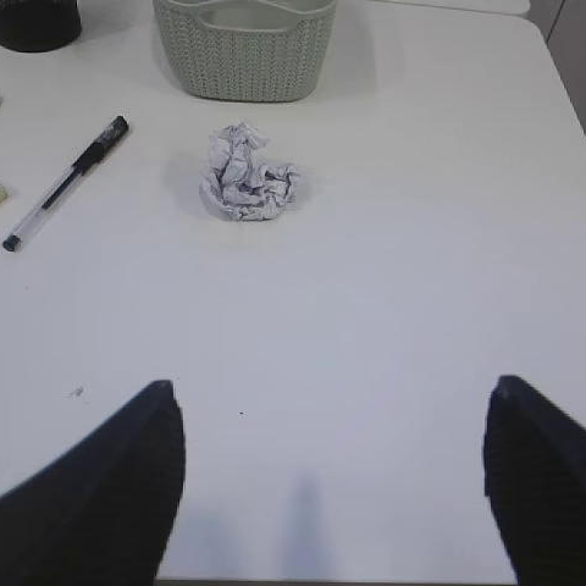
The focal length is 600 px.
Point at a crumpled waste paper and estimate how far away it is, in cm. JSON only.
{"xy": [247, 182], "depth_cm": 42.7}
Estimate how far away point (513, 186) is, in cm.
50.1
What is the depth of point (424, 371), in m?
0.380
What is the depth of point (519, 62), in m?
0.625
